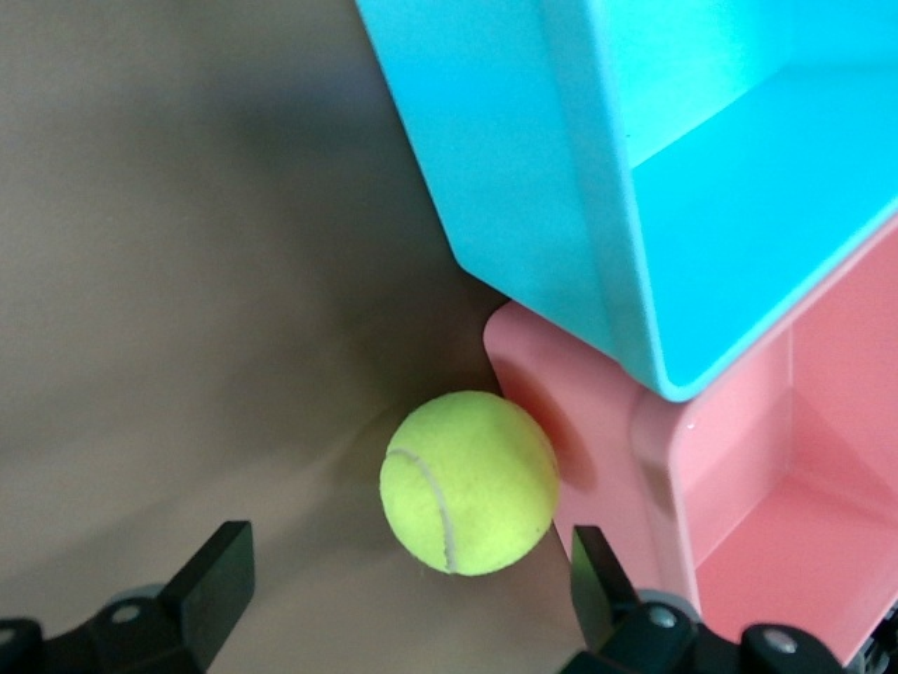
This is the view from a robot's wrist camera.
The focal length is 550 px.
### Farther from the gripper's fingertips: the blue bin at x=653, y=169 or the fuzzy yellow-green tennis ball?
The blue bin.

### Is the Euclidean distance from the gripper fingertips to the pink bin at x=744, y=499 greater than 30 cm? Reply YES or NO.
YES.

